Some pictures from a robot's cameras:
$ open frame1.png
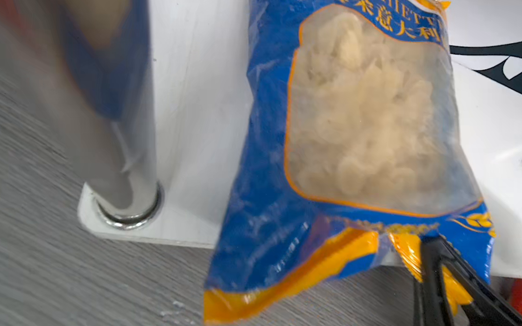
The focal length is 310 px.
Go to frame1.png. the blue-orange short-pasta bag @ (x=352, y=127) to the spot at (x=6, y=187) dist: 210 mm
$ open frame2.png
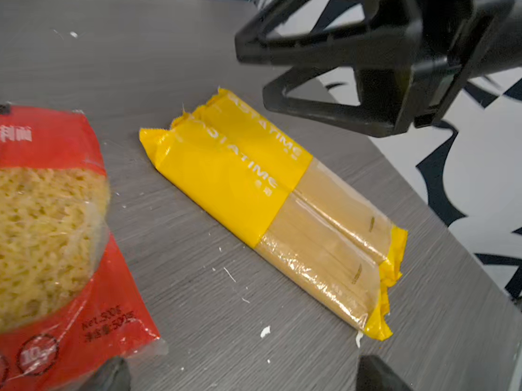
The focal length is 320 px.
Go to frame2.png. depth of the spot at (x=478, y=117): 530 mm
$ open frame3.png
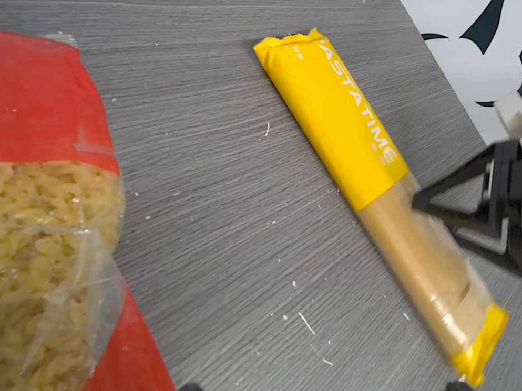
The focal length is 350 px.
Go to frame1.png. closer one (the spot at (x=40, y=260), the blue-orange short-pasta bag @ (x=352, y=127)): the blue-orange short-pasta bag @ (x=352, y=127)
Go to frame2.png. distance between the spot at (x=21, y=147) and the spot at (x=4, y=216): 53 mm
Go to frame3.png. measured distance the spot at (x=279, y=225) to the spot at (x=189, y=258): 66 mm
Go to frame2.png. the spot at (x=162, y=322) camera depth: 243 mm
